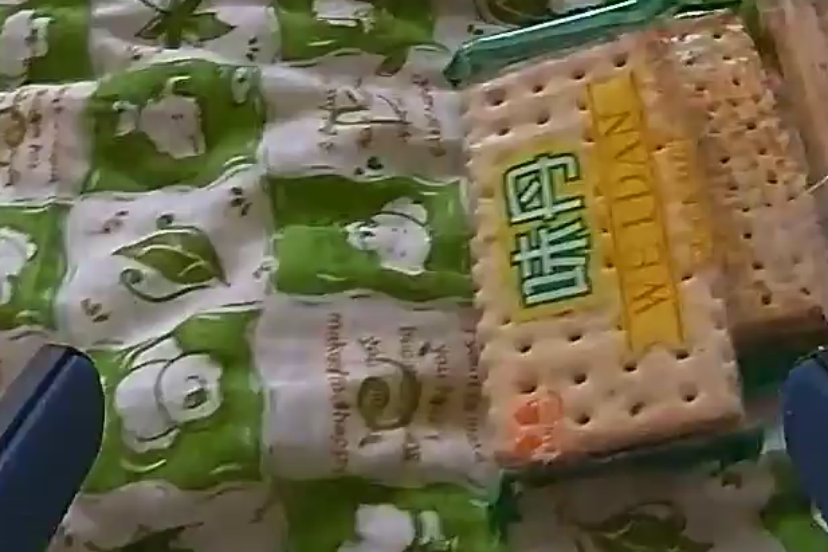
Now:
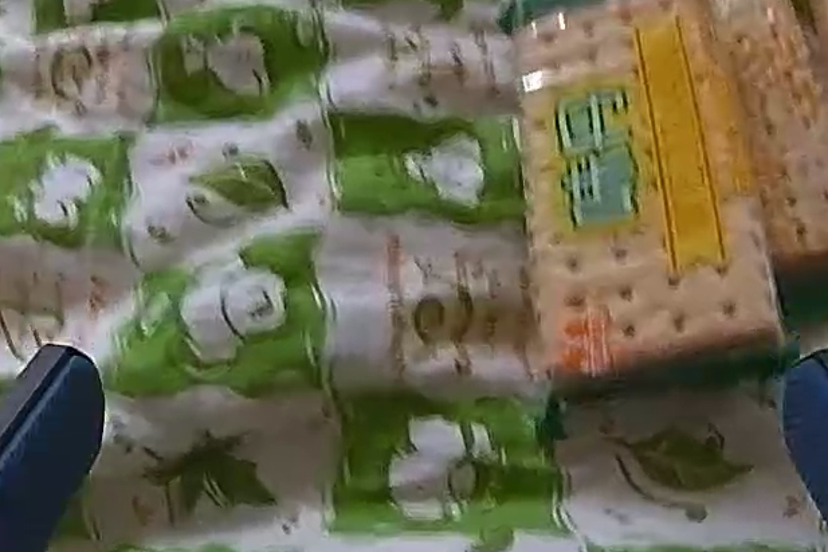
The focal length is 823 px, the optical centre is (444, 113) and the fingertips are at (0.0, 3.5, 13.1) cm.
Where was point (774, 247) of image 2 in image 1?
[737, 319]
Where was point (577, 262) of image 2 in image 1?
[528, 343]
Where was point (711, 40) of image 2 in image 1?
[669, 96]
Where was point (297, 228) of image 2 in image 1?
[234, 307]
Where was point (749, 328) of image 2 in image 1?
[709, 413]
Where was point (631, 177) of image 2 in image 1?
[584, 251]
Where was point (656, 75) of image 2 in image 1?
[610, 139]
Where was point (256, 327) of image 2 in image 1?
[192, 415]
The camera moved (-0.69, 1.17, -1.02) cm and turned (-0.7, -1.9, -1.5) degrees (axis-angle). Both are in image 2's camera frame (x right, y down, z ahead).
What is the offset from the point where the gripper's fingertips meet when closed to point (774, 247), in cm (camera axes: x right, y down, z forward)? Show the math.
Match in image 1: (737, 319)
Lens distortion: large, but it mostly cancels out here
Corrected for the turn = (737, 319) rotated by (0.7, 1.9, 1.5) degrees = (762, 319)
Disparity in y = 319 − 247 = 72 px
Pixels from centre = 319 − 113 = 206 px
Depth = (focal length × move down − pixels from centre × move ahead) / disparity = (823 × 1.17 − 206 × (-1.02)) / 72 = (962.91 − (-210.12)) / 72 = 1173.03 / 72 = 16.3 cm
Right of the camera ≈ 7.0 cm
Down from the camera ≈ 2.8 cm
From the fingertips = (right, down, depth) − fingertips = (7.0, 2.8, 16.3) − (0.0, 3.5, 13.1) = (7.0, -0.7, 3.2) cm
Between the fingers? no
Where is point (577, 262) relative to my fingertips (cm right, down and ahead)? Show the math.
Match in image 1: (528, 343)
Lens distortion: small
Corrected for the turn = (528, 343) rotated by (0.7, 1.9, 1.5) degrees = (549, 336)
Disparity in y = 336 − 262 = 74 px
Pixels from centre = 336 − 113 = 223 px
Depth = (focal length × move down − pixels from centre × move ahead) / disparity = (823 × 1.17 − 223 × (-1.02)) / 74 = (962.91 − (-227.46)) / 74 = 1190.37 / 74 = 16.1 cm
Right of the camera = (x − centre x) × depth / focal length = (577 − 444) × 16.1 / 823 = 2.6 cm
Down from the camera = (y − centre y) × depth / focal length = (262 − 113) × 16.1 / 823 = 2.9 cm
From the fingertips = (right, down, depth) − fingertips = (2.6, 2.9, 16.1) − (0.0, 3.5, 13.1) = (2.6, -0.6, 3.0) cm
Between the fingers? no
